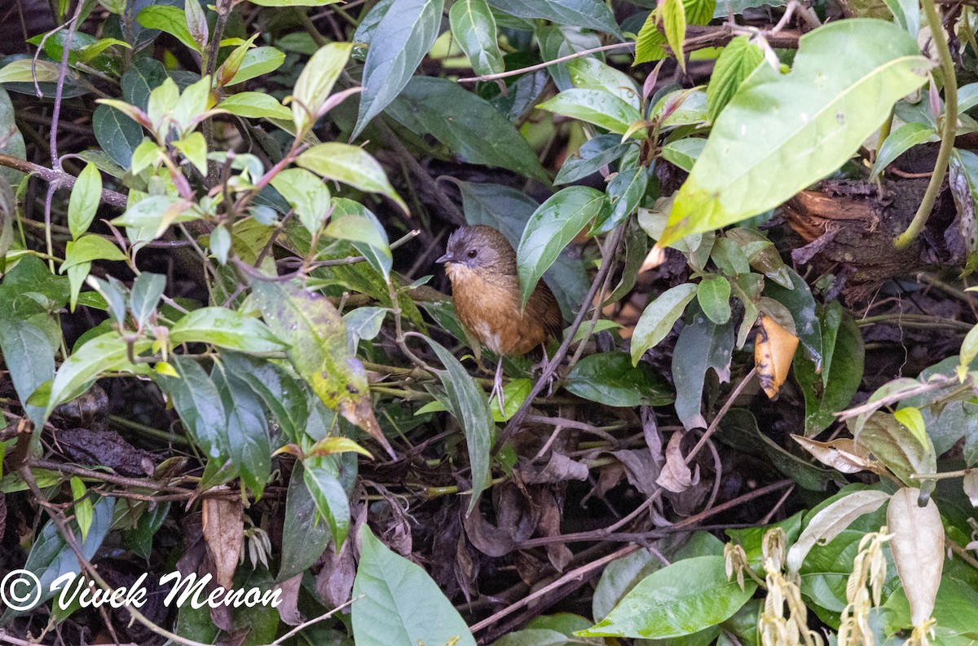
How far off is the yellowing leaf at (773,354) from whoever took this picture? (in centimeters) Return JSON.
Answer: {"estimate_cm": 68.5}
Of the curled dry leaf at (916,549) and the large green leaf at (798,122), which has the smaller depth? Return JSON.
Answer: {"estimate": "large green leaf"}
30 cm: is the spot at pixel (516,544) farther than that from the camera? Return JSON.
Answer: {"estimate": true}
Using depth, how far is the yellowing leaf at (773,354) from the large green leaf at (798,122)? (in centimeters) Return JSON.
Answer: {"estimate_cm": 19.7}
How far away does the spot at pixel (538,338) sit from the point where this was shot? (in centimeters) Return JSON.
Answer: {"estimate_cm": 94.8}
